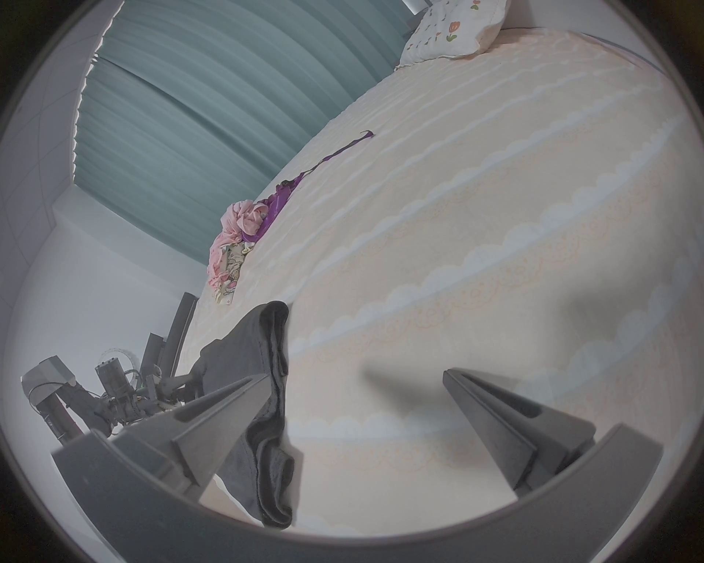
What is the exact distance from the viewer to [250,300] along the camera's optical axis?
32.4 centimetres

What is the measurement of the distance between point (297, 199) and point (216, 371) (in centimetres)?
38.1

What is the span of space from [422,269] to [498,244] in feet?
0.17

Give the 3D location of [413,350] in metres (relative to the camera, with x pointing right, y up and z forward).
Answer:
(0.037, -0.040, 0.105)

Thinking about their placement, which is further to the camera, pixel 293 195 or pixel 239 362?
pixel 293 195

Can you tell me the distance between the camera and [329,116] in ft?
3.54

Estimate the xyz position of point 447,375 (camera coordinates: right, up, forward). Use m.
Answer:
(0.047, -0.045, 0.082)

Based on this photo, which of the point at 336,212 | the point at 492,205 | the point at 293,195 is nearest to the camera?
the point at 492,205

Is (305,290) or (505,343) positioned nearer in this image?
(505,343)

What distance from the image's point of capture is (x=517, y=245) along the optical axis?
88mm

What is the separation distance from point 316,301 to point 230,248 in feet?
1.52

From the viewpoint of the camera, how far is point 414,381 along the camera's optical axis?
0.10 metres

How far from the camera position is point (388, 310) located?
0.425 feet

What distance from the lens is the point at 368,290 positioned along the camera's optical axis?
150 millimetres

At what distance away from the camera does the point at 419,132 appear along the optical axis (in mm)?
208

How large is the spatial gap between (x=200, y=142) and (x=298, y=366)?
1.87m

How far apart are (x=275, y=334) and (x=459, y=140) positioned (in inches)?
11.10

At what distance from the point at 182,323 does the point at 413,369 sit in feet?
8.86

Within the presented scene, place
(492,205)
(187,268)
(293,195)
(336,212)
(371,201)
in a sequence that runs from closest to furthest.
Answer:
1. (492,205)
2. (371,201)
3. (336,212)
4. (293,195)
5. (187,268)

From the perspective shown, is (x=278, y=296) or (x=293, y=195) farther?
(x=293, y=195)

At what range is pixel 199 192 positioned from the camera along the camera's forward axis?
1.40m

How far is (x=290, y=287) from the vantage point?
0.781 feet

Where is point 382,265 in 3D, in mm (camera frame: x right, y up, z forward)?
(25, 13, 151)
